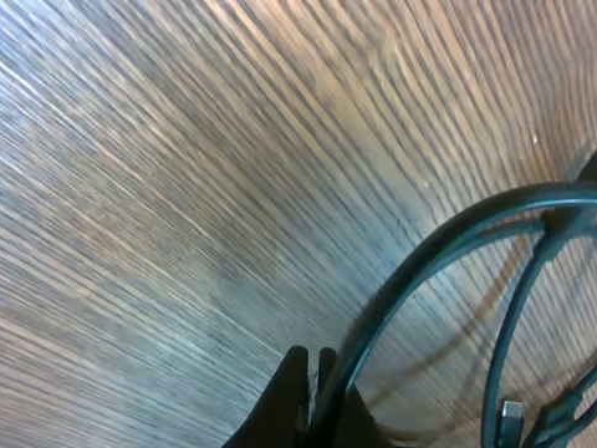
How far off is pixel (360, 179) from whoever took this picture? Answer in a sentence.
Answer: In camera coordinates, pixel (360, 179) has a depth of 10.2 cm.
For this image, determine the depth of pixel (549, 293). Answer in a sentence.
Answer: The image puts pixel (549, 293) at a depth of 14.1 cm.
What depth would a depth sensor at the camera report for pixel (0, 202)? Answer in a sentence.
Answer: The depth of pixel (0, 202) is 8.6 cm.
